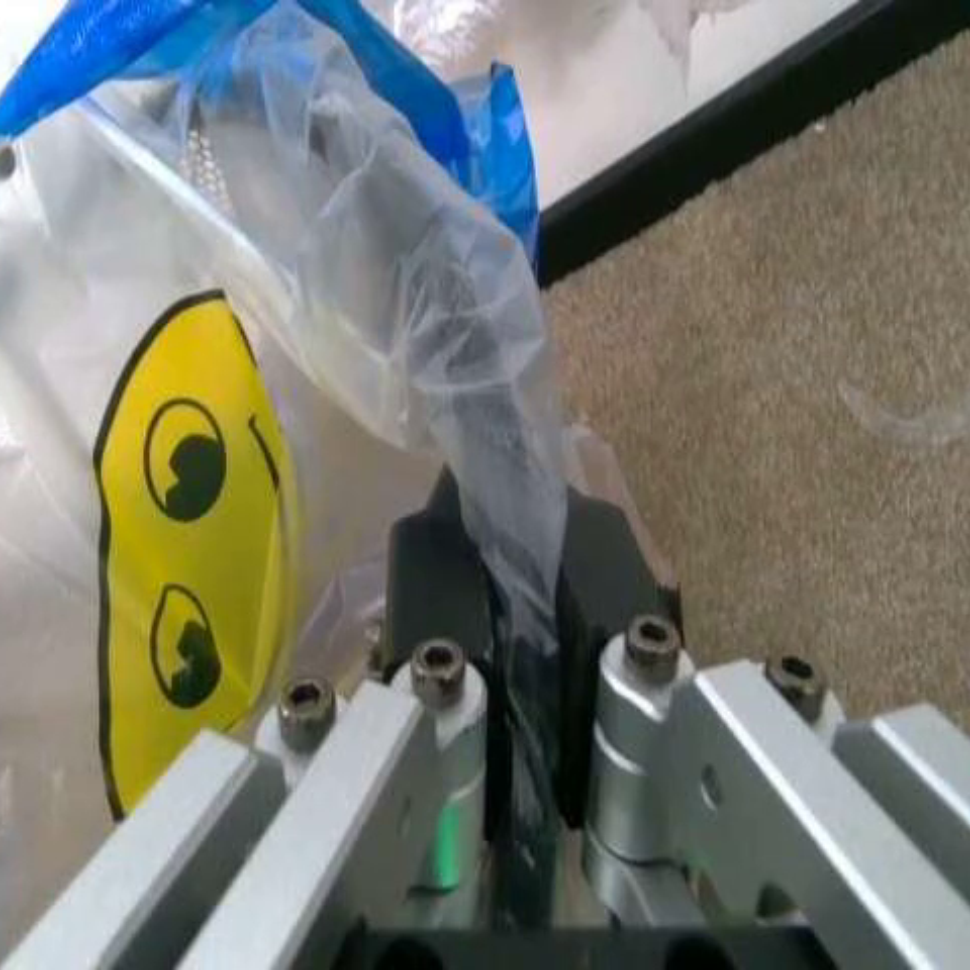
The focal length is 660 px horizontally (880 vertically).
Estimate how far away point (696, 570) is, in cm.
38.5
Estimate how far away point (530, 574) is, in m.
0.102
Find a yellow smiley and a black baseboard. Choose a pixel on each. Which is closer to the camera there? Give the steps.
Yellow smiley: pixel (190, 455), depth ~ 15.0 cm
Black baseboard: pixel (859, 59), depth ~ 39.4 cm
Compare the depths: 15.0 < 39.4
Closer: yellow smiley
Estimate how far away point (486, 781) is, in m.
0.090
